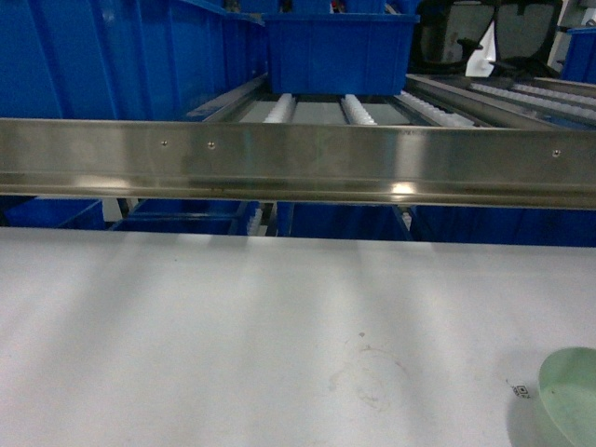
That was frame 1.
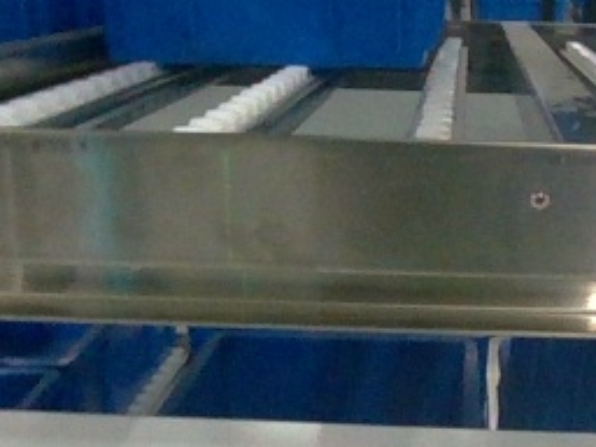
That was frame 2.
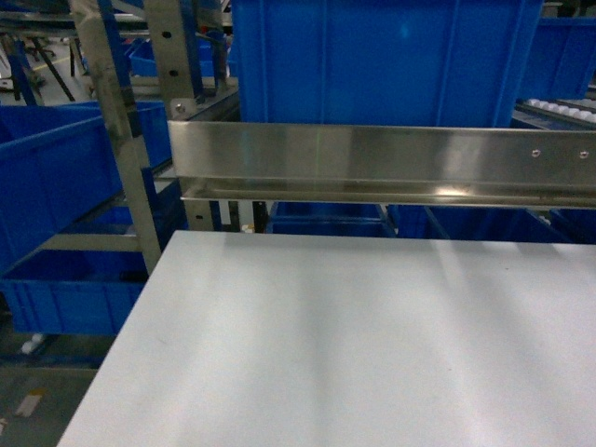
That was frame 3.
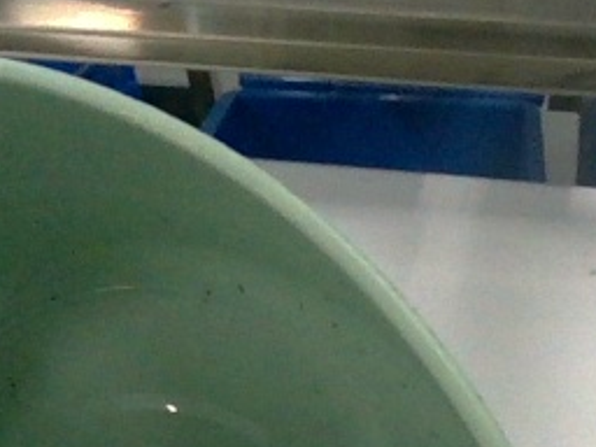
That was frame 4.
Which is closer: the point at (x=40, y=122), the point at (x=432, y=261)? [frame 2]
The point at (x=432, y=261)
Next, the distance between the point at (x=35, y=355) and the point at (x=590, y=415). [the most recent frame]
31.5 cm
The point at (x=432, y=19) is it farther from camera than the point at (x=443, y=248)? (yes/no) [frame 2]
Yes
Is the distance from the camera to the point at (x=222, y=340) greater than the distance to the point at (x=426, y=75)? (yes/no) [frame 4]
No
